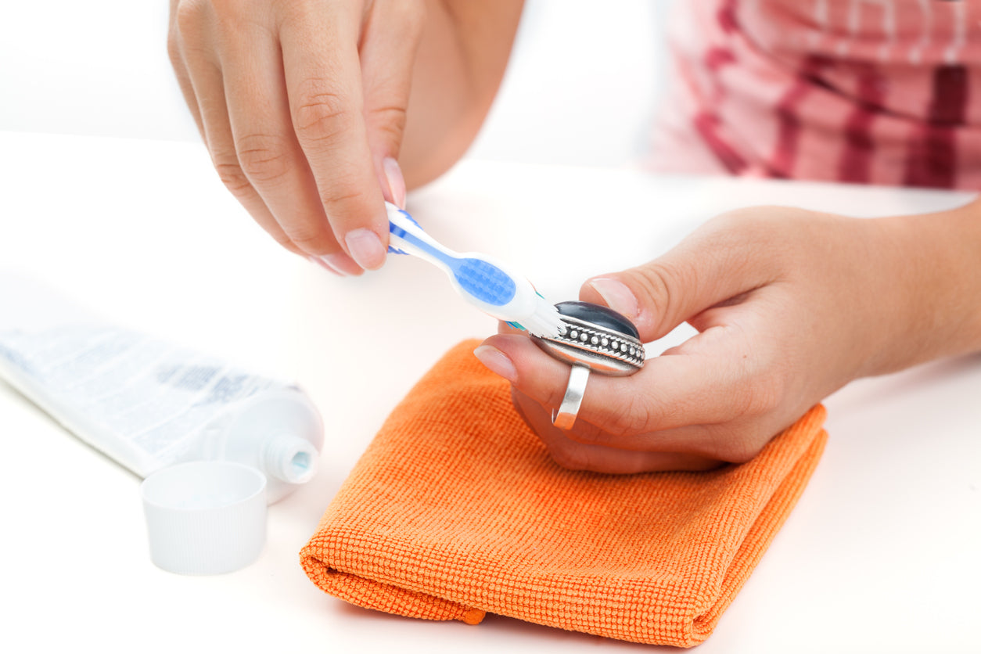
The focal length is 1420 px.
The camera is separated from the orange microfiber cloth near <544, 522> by 0.402 m.
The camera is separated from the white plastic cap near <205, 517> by 0.381 m.
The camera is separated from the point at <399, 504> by 0.391 m.
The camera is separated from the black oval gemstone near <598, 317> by 0.385 m.
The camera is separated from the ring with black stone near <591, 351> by 0.384 m.
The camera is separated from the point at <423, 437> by 0.423 m.
